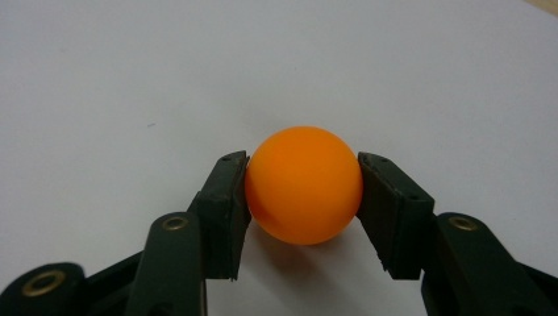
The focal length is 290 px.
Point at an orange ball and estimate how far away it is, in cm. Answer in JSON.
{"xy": [303, 182], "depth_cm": 7.5}
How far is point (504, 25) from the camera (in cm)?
19.8
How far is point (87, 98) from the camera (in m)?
0.135
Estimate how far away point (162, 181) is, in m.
0.123
